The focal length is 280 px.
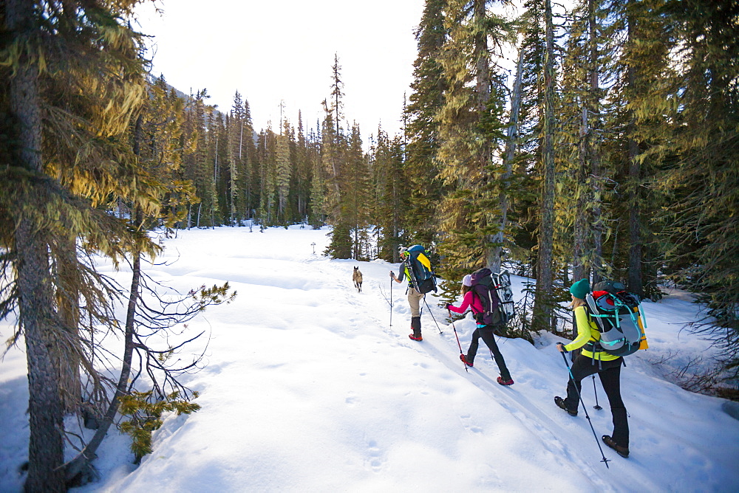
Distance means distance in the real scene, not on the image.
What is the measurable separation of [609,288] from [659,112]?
6.84 m

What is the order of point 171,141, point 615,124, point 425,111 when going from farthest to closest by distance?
point 425,111 → point 615,124 → point 171,141

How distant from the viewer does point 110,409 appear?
14.0 feet

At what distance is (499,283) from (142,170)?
6.89 meters

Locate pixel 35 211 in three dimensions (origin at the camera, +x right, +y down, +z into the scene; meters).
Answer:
(-3.78, -0.40, 3.17)

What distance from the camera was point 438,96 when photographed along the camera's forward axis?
15.6 m

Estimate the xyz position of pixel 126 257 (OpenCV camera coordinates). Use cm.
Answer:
(-357, 17, 412)

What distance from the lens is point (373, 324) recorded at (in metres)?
8.41

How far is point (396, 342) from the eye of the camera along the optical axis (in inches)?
283

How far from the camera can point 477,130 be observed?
8.59 meters

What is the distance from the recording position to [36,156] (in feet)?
11.5

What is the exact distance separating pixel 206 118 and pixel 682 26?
7656 centimetres

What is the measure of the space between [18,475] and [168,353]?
248 cm

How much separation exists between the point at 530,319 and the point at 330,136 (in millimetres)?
29035

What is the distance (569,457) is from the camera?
3941 mm

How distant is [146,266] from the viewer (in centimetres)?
1382

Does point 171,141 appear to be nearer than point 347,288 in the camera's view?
Yes

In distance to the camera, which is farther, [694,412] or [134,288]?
[694,412]

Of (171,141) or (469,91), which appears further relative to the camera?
(469,91)

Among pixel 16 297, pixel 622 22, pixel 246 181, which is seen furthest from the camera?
pixel 246 181

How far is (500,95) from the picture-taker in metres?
9.32

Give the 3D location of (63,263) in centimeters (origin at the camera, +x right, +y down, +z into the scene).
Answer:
(-418, 24, 384)

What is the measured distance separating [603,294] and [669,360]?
24.1ft
